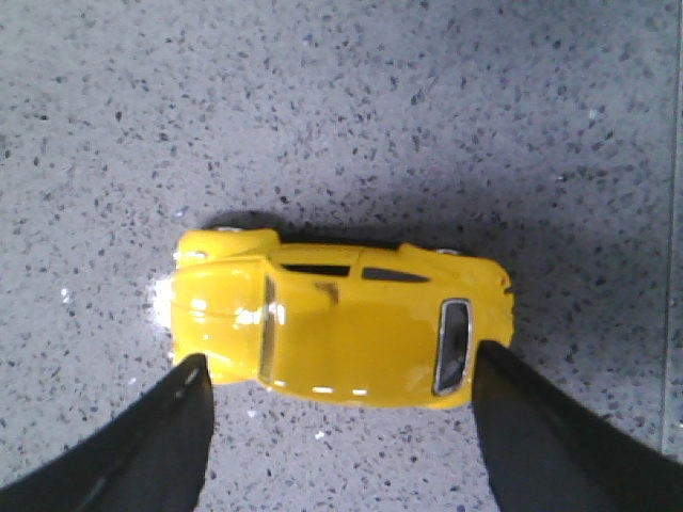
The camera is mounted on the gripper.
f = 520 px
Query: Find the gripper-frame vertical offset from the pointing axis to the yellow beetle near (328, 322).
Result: Up by 0.4cm.
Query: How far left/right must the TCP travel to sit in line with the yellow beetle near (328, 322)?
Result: Left by 0.6cm.
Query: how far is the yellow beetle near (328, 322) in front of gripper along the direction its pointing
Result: Roughly 2.3cm.
